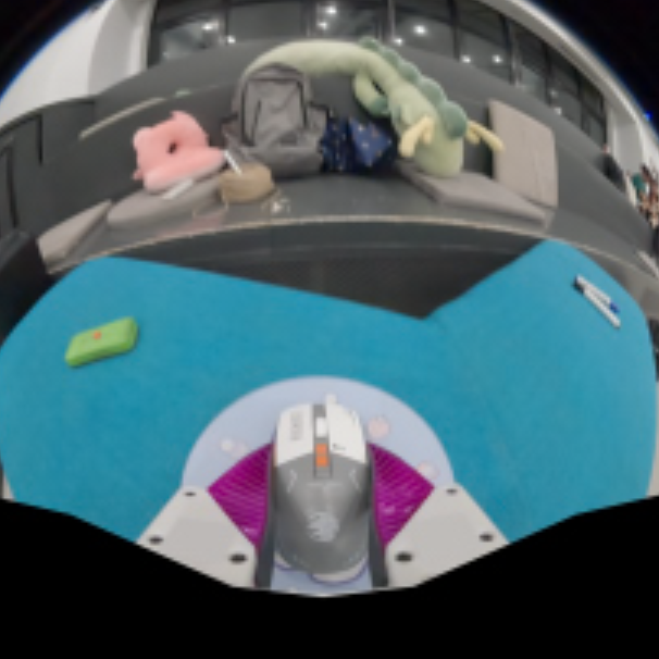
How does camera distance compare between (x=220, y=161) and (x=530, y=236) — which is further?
(x=220, y=161)

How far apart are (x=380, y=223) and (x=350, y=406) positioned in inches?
18.02

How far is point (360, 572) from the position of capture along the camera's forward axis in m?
0.13

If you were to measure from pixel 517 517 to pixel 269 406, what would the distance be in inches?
9.10

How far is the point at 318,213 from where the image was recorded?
58.2cm

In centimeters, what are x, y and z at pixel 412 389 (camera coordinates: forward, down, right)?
(24.6, 5.4, 7.5)

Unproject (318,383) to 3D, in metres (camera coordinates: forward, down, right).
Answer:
(0.248, 0.047, -0.010)

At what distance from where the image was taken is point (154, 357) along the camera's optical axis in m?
0.27

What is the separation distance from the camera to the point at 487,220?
0.63m

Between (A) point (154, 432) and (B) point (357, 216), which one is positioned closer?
(A) point (154, 432)

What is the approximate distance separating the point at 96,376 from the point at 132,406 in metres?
0.08

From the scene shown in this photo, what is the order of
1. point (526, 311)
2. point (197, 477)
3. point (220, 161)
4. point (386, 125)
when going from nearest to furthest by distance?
point (197, 477) → point (526, 311) → point (220, 161) → point (386, 125)

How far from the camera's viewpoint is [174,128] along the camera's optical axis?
0.68 meters

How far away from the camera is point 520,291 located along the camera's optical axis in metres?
0.38

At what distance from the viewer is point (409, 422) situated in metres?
0.22

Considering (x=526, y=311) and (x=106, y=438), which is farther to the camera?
(x=526, y=311)

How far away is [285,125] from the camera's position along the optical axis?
715mm

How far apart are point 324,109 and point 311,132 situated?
112 mm

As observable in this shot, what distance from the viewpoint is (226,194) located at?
0.65 meters

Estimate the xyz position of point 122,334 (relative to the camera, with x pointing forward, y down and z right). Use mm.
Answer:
(261, 4, -235)

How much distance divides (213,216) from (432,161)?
26.14 inches

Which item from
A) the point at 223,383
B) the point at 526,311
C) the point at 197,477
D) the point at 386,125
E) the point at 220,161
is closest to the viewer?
the point at 197,477

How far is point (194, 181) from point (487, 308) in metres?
0.85
